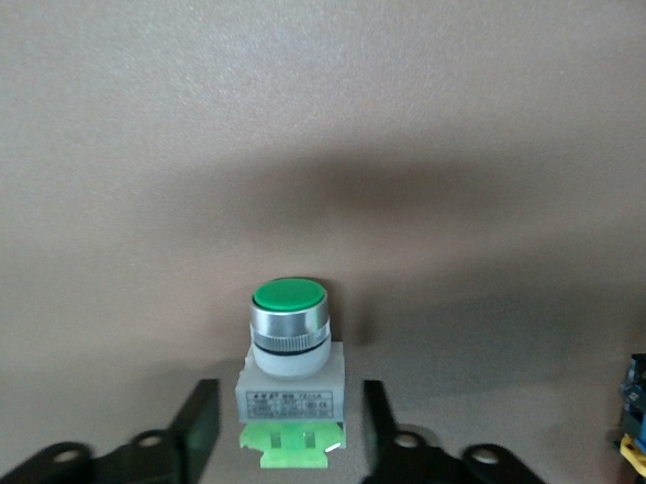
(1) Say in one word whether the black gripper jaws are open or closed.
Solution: Open
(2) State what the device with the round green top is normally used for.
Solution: It is pressed to switch an electrical circuit or start a machine.
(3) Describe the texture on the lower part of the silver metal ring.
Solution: Fine vertical ridges
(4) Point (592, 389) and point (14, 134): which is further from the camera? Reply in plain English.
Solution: Point (592, 389), I'd say.
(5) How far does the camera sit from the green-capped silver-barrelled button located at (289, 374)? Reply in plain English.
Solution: Somewhere near 145 mm.
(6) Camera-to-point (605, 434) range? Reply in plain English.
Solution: 183 mm, roughly.
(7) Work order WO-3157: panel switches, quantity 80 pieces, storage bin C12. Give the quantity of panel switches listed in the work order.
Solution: 80 pieces
